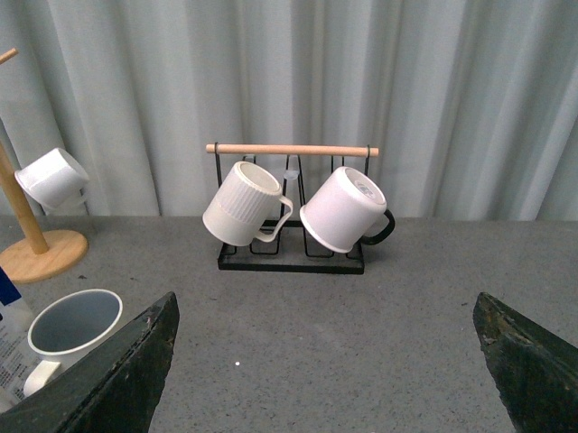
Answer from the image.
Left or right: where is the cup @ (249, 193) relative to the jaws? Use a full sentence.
Horizontally, the cup @ (249, 193) is offset from the gripper to the left.
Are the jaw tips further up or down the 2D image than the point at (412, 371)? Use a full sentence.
The jaw tips are further up in the 2D image.
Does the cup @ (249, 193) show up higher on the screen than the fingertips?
Yes.
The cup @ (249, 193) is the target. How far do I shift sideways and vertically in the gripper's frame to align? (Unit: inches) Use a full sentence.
The sideways and vertical offset from the gripper's axis to the cup @ (249, 193) is 2.4 in left and 5.3 in down.
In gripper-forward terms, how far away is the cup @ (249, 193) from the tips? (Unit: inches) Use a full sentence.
The fingertips would draw level with the cup @ (249, 193) after a forward move of 13.8 in.
